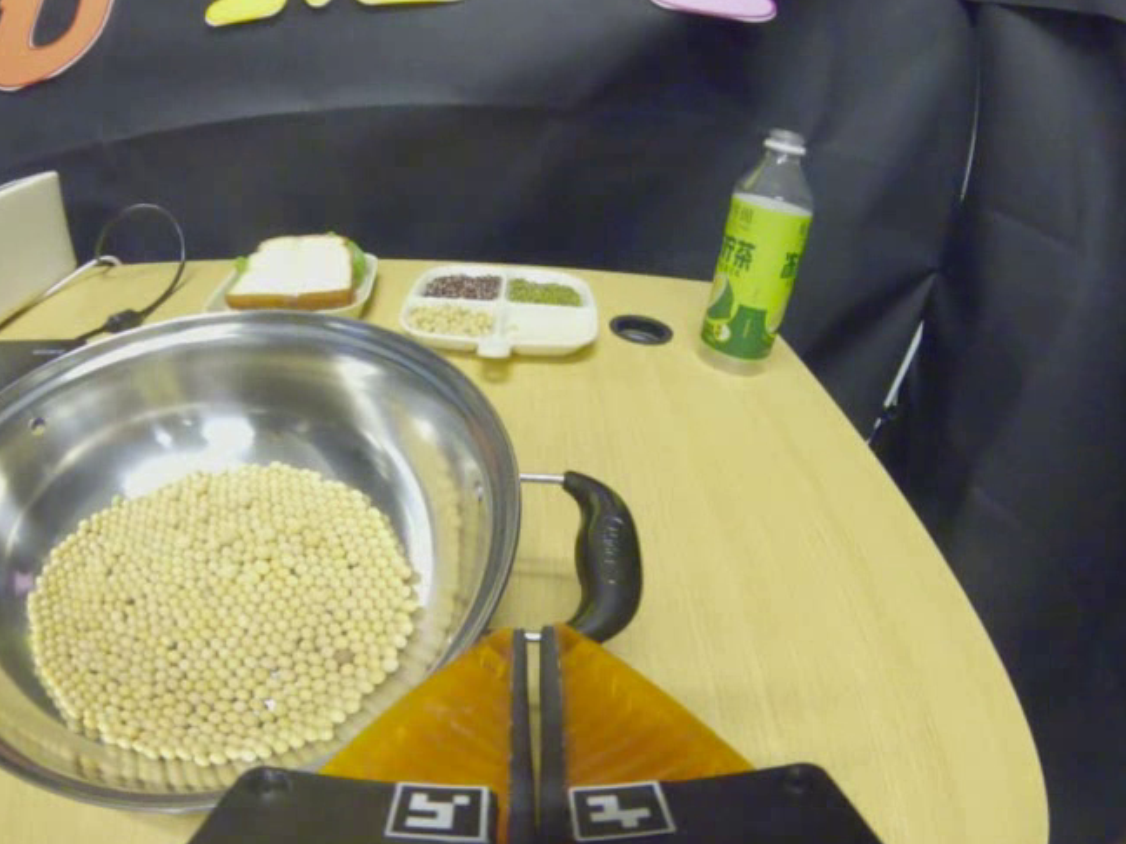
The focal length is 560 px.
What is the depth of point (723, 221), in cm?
68.8
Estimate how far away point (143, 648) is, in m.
0.173
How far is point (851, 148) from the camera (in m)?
0.585
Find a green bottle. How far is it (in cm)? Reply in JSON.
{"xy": [771, 200], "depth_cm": 33.8}
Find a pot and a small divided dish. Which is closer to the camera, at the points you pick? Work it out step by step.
Pot: at (230, 388), depth: about 28.2 cm
Small divided dish: at (500, 328), depth: about 43.7 cm
Comparison: 28.2 < 43.7
Answer: pot
